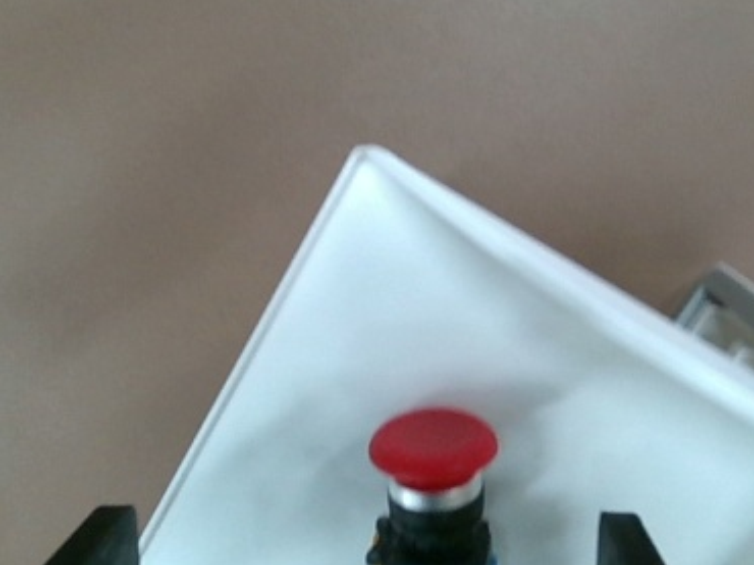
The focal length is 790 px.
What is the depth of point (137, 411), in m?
0.434
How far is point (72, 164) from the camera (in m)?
0.408
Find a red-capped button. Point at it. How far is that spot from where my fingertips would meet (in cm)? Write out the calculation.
Where the fingertips would meet: at (374, 533), depth ~ 16.4 cm
Red-capped button: at (433, 447), depth ~ 23.8 cm
Ahead = object depth - fingertip depth = 23.8 - 16.4 = 7.4 cm
Right of the fingertips ~ 1.3 cm
Down from the fingertips ~ 0.1 cm
Distance = sqrt(ahead**2 + right**2 + down**2) = sqrt(7.4**2 + 1.3**2 + 0.1**2) = 7.5 cm
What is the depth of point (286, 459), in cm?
27.5
